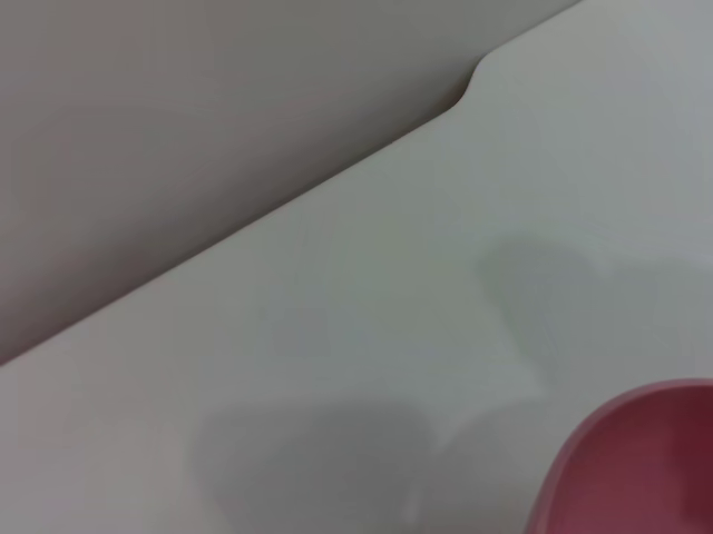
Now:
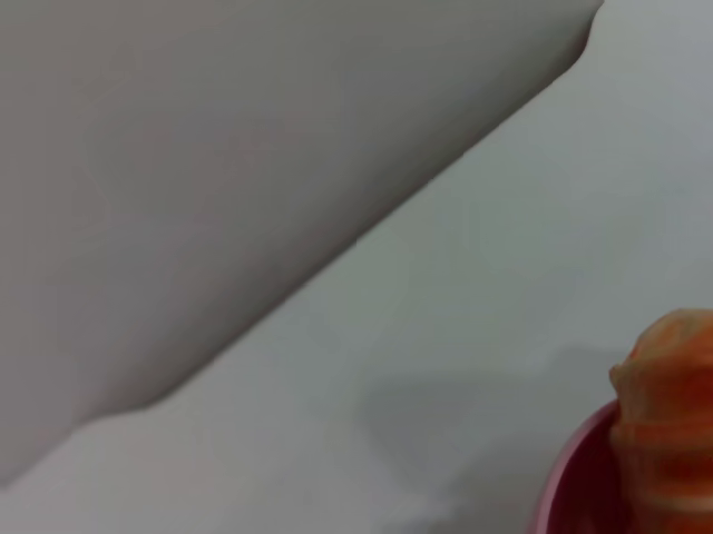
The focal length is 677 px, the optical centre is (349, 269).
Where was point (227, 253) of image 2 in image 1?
[70, 234]
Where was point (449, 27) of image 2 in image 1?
[337, 46]
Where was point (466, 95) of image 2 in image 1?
[346, 117]
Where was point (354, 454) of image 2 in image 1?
[176, 464]
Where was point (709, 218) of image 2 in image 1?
[550, 268]
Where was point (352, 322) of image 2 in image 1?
[197, 325]
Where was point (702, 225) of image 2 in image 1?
[544, 274]
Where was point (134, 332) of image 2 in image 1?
out of view
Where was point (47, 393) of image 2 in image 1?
out of view
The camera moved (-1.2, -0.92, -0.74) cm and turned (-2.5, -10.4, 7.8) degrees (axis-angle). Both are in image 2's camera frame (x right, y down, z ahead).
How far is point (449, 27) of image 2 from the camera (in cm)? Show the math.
Same point in image 1: (337, 46)
Lens distortion: small
Without the rotation = (337, 46) rotated by (2.5, 10.4, -7.8) degrees = (428, 6)
Parallax in x = 428 - 449 = -21 px
Pixels from centre = 428 - 349 = 79 px
Depth = (focal length × move right - pixels from centre × move ahead) / parallax = (677 × (-1.2) - 79 × (-0.74)) / (-21) = (-812.4 - (-58.46)) / (-21) = -753.94 / (-21) = 35.9 cm
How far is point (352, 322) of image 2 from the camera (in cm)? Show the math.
Same point in image 1: (197, 325)
Lens distortion: small
Without the rotation = (197, 325) rotated by (2.5, 10.4, -7.8) degrees = (329, 306)
Parallax in x = 329 - 352 = -23 px
Pixels from centre = 329 - 349 = -20 px
Depth = (focal length × move right - pixels from centre × move ahead) / parallax = (677 × (-1.2) - (-20) × (-0.74)) / (-23) = (-812.4 - 14.8) / (-23) = -827.2 / (-23) = 36.0 cm
